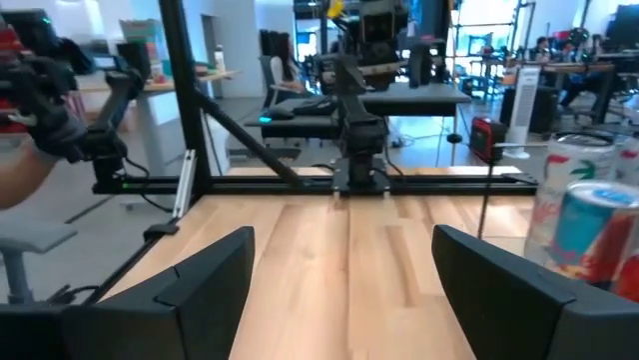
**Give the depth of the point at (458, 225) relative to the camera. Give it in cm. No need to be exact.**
58 centimeters

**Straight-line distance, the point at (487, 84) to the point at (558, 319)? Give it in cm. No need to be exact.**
498 centimeters

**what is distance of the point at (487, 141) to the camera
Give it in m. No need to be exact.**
3.34 meters

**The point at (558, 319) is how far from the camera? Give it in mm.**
59 millimeters

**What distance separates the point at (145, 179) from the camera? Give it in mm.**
805 millimeters

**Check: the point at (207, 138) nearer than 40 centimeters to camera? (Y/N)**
N

